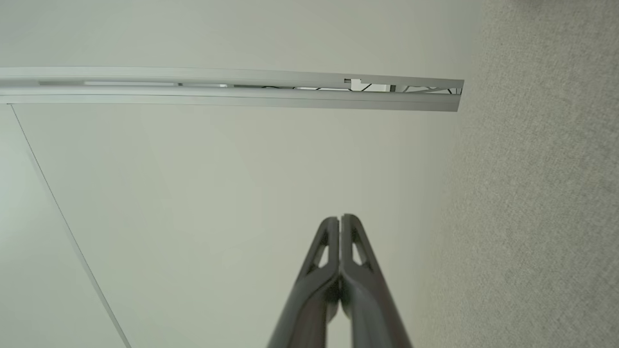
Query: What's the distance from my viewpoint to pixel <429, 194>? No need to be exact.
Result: Looks like 772mm.
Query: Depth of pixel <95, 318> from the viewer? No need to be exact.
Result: 1016mm, roughly.
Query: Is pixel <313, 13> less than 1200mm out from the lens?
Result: yes
